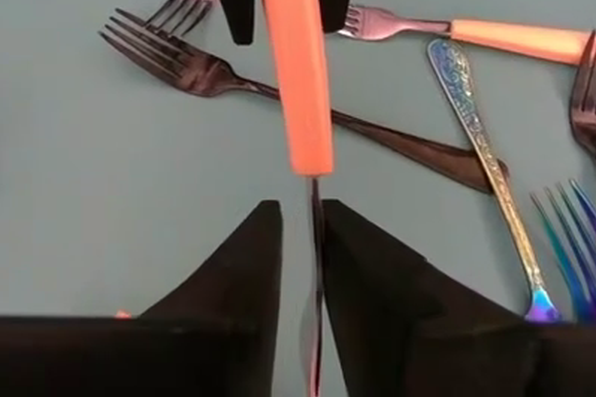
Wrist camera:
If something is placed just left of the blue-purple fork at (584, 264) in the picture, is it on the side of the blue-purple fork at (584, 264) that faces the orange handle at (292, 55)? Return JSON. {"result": "yes"}
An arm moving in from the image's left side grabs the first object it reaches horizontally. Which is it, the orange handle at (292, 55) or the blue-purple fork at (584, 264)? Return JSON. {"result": "the orange handle"}
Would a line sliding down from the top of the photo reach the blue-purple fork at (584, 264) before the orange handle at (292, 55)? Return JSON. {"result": "no"}
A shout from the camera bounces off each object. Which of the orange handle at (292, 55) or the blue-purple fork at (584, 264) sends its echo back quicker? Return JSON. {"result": "the orange handle"}
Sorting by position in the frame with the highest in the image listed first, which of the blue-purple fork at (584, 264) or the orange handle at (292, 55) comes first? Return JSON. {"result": "the orange handle"}
